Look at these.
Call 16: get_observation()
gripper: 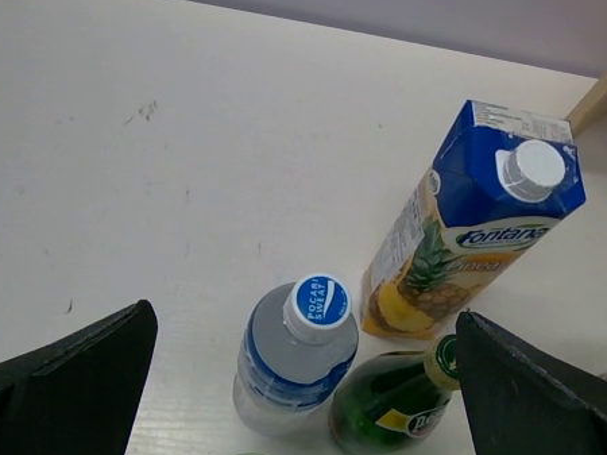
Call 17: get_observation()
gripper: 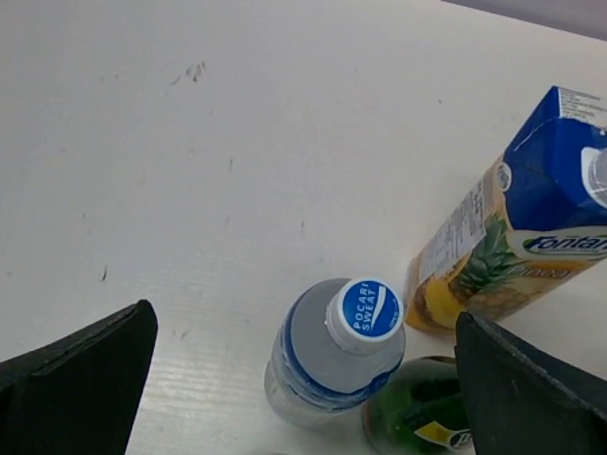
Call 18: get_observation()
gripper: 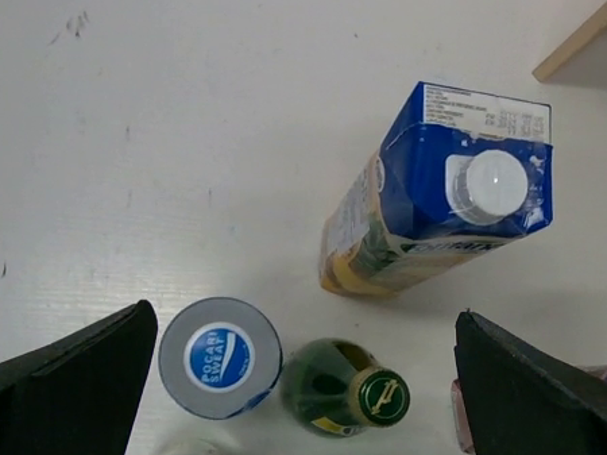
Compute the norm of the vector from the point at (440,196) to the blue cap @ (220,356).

About 5 inches apart.

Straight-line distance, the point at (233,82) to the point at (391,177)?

About 10 inches.

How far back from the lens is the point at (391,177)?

10 inches, roughly.

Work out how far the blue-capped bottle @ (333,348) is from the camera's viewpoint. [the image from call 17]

I'd estimate 9 inches.

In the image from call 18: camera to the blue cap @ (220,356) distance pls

Its depth is about 8 inches.

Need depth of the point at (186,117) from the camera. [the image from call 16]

22 inches from the camera.

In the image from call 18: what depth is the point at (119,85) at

Approximately 18 inches.

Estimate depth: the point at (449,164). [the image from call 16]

Its depth is about 12 inches.

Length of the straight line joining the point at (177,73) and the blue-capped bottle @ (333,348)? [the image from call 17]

Just about 14 inches.

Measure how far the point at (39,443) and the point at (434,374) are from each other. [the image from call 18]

About 15 inches apart.

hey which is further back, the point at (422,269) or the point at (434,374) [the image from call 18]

Looks like the point at (434,374).

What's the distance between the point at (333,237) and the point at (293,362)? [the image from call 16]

Estimated: 10 inches.

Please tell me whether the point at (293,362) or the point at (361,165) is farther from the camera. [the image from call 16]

That's the point at (361,165).

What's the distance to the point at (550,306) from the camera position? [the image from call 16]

20 inches, roughly.

